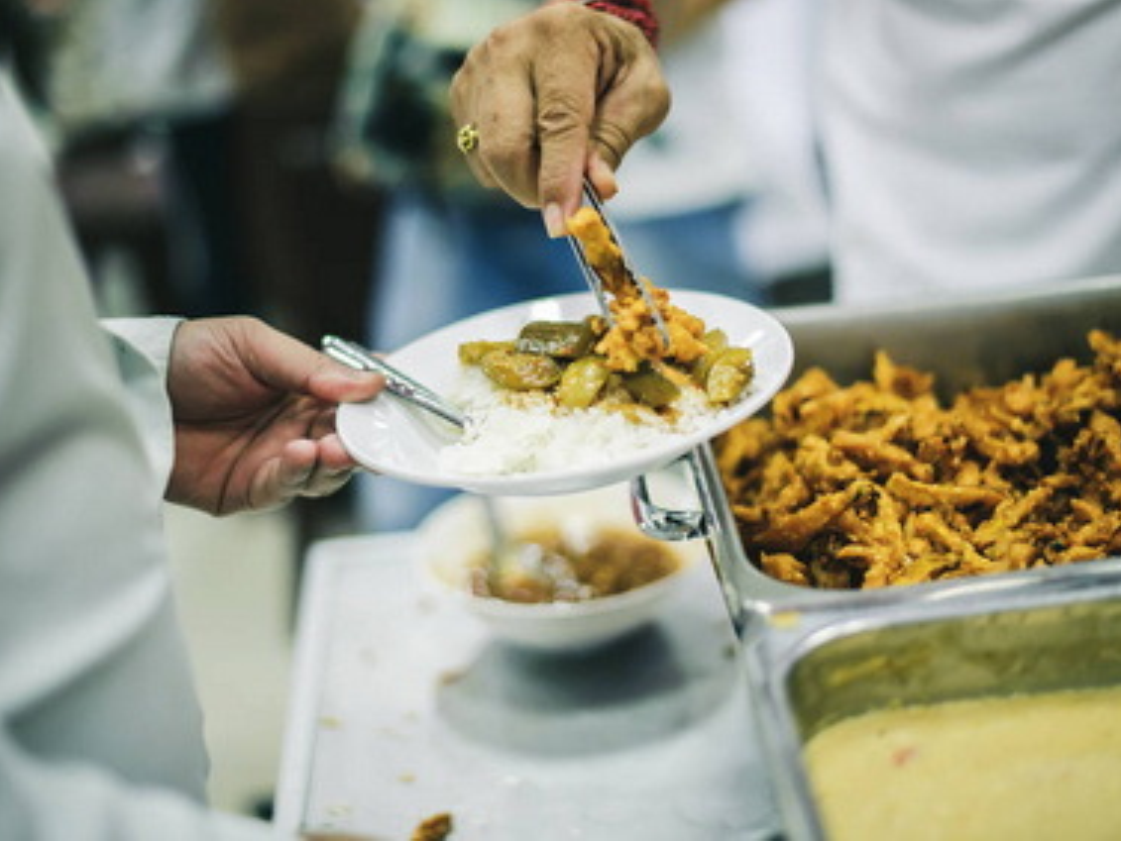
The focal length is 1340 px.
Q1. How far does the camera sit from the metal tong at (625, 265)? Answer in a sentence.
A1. The distance between the lens and the metal tong at (625, 265) is 69.6 cm.

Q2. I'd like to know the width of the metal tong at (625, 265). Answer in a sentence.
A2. The real width of the metal tong at (625, 265) is roughly 2.5 cm.

